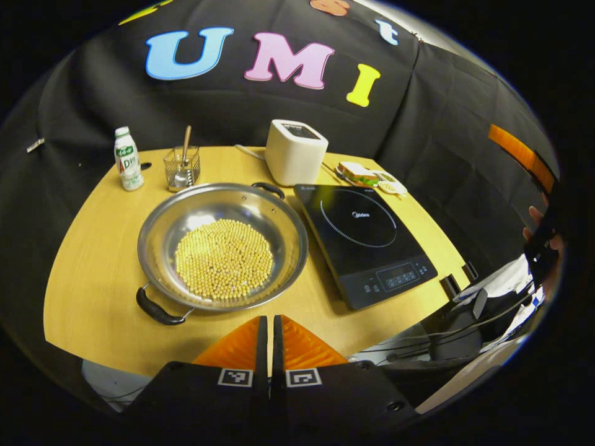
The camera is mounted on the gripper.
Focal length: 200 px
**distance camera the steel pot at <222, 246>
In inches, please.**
13.5 in

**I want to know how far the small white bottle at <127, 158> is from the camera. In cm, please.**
33.8 cm

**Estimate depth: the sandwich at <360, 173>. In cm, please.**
62.9 cm

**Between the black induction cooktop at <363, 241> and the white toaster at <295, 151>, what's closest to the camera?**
the black induction cooktop

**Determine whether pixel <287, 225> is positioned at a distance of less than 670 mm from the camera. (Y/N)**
Y

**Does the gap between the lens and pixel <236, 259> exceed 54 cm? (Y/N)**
N

